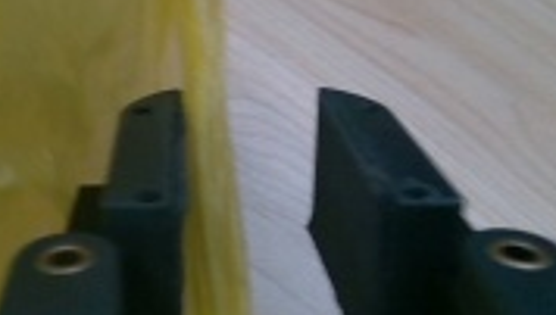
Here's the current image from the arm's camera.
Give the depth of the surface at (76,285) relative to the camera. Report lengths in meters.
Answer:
roughly 0.063 meters
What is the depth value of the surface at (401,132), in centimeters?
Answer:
roughly 9.2 centimeters
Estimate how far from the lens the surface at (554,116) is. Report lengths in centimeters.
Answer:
roughly 24.3 centimeters
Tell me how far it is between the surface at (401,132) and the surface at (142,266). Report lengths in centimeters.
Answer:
roughly 3.9 centimeters
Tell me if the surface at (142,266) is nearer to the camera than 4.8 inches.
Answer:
yes
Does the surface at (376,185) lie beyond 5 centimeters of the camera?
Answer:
yes
